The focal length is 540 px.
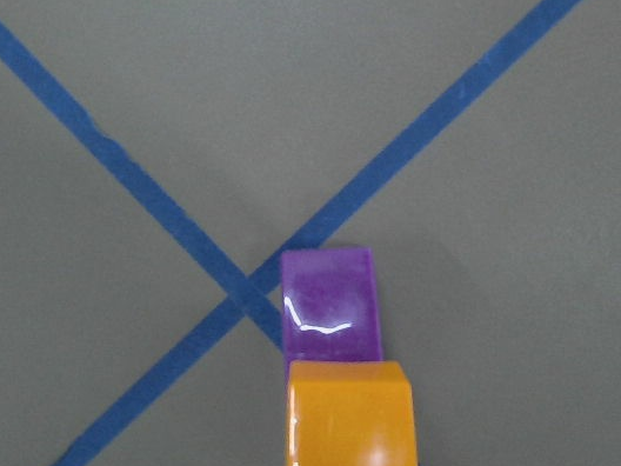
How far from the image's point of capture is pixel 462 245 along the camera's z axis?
20.1 centimetres

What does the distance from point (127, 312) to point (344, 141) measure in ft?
0.340

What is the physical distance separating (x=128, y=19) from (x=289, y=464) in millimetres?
166

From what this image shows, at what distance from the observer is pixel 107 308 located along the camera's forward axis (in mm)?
205

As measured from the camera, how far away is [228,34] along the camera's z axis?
0.202 metres

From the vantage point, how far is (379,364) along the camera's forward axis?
6.26 inches

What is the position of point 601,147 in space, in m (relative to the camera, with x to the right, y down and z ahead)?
(0.106, -0.031, 0.199)

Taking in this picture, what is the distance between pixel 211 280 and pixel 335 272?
51 mm

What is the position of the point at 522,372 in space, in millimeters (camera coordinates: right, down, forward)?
(78, 51, 200)

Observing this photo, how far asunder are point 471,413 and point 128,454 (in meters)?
0.129

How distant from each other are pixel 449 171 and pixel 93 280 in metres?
0.140

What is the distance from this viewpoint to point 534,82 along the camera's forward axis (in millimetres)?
199

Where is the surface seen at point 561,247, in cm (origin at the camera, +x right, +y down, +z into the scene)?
(9.1, 0.5, 19.9)

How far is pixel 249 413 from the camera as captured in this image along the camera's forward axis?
0.668 feet

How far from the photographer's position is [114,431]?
0.206m

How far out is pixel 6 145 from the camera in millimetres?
206

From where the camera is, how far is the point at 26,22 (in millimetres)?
205

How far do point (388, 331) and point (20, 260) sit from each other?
5.60 inches
